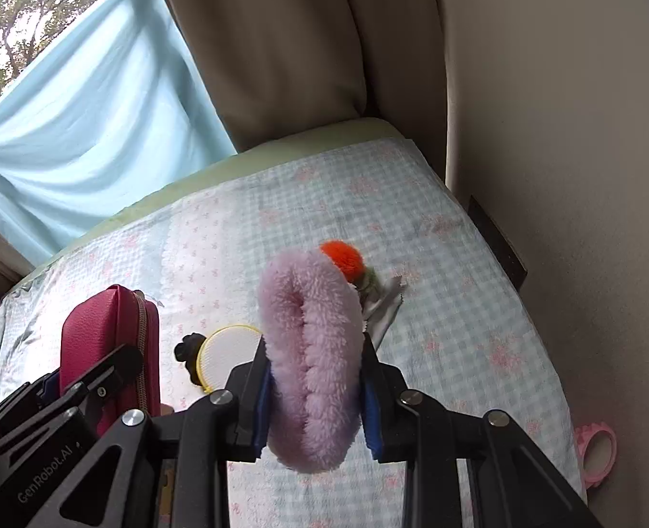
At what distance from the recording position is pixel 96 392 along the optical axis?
0.098 meters

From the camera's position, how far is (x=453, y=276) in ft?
1.232

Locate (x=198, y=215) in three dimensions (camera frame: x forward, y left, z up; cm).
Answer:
(57.7, 26.3, 10.2)

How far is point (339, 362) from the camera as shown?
3.44 inches

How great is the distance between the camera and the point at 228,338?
1.228 ft

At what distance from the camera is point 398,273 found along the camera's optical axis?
0.401m

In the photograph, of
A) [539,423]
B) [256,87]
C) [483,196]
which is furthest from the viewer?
[483,196]

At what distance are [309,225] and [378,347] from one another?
0.236 m

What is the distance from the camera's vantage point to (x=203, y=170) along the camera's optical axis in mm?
696

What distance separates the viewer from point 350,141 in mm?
611

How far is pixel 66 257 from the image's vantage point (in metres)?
0.665

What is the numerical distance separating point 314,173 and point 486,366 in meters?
0.451

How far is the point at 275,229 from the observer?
50.4 centimetres

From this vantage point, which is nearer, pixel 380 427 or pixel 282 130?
pixel 380 427

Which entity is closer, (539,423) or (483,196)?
(539,423)

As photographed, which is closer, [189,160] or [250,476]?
[250,476]

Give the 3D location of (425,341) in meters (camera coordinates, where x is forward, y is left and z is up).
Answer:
(0.336, -0.123, -0.094)

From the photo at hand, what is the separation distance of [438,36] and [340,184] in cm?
42.5

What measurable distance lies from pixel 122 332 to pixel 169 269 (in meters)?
0.422

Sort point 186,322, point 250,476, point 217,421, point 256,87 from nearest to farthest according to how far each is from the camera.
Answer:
point 217,421
point 250,476
point 186,322
point 256,87

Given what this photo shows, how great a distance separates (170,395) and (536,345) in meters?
0.507

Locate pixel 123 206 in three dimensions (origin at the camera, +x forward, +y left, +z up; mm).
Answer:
(944, 781, 227)

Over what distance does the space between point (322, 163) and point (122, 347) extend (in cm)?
51.9
